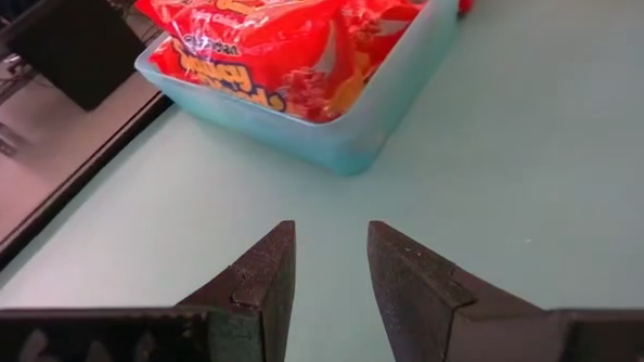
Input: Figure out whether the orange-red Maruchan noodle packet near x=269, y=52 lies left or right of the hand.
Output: Left.
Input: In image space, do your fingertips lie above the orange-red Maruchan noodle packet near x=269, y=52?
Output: No.
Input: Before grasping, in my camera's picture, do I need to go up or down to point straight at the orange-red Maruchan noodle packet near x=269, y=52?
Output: Up.
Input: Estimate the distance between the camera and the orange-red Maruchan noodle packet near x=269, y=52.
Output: 21.4 centimeters.
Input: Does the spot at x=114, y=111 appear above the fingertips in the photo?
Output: Yes.
